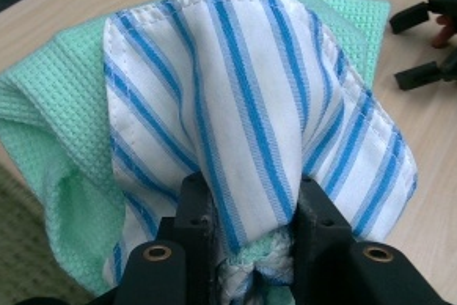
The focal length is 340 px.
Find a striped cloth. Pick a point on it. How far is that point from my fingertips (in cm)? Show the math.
Where the fingertips would meet: pixel (245, 200), depth ≈ 11.4 cm
Striped cloth: pixel (242, 104), depth ≈ 8.5 cm
Ahead = object depth - fingertip depth = 8.5 - 11.4 = -2.9 cm
Right of the fingertips ≈ -0.3 cm
Down from the fingertips ≈ -2.6 cm
Distance = √(ahead² + right² + down²) = √((-2.9)² + (-0.3)² + (-2.6)²) = 3.9 cm
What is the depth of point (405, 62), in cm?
40.1
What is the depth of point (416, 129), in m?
0.35
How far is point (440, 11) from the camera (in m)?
0.37
